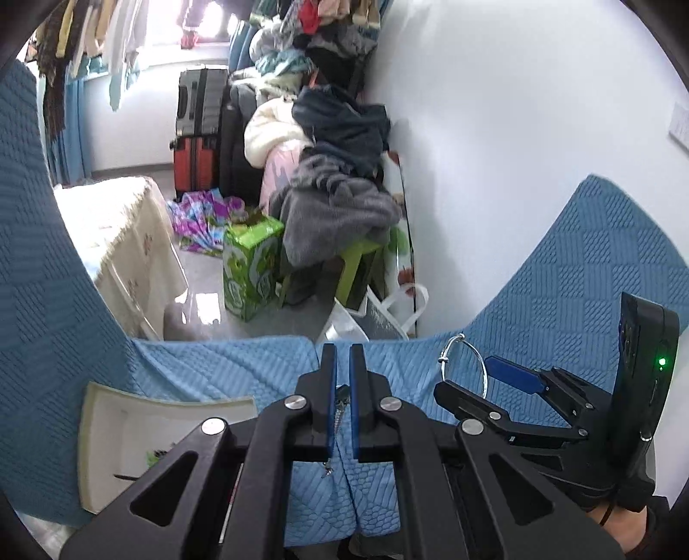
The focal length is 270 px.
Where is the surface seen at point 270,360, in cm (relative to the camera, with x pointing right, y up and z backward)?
(-12.1, -12.8, -42.3)

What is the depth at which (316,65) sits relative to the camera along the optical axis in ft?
3.177

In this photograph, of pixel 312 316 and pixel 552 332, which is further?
pixel 312 316

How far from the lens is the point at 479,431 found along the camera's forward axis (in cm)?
6.0

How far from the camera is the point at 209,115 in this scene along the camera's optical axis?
1.028 m

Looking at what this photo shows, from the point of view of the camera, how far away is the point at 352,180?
0.713 metres

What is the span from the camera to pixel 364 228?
0.664 m

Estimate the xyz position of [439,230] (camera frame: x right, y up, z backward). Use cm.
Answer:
(30.6, 16.8, -77.5)

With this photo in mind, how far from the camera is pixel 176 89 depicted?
3.954 feet

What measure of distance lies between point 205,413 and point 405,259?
76.5 cm

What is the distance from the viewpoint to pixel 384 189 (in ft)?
2.677

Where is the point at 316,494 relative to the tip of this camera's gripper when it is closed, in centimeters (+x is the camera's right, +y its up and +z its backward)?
(-3.5, -25.7, -15.1)

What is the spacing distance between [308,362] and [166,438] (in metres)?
0.271

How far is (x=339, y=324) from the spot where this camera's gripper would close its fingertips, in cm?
57.5

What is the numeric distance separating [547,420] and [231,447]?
0.552 m

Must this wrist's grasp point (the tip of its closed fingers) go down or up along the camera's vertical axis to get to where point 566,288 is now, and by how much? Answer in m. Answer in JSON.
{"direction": "up", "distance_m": 0.026}

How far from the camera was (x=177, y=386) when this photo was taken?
34.0cm

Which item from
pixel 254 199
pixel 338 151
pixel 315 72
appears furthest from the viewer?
pixel 254 199

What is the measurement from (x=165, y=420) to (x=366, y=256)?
29.59 inches

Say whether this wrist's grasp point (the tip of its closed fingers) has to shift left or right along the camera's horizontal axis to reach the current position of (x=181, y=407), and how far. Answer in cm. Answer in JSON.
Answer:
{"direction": "left", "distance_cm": 18.9}

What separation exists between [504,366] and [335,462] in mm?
279

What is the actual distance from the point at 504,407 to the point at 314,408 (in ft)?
1.806

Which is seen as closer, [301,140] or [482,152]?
[482,152]

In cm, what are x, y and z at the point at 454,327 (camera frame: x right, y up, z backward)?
(33.3, -12.8, -72.7)

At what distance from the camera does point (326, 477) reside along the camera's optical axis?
30.3 cm

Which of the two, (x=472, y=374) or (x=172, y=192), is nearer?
(x=472, y=374)

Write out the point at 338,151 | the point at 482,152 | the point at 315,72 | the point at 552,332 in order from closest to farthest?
the point at 552,332 < the point at 482,152 < the point at 338,151 < the point at 315,72
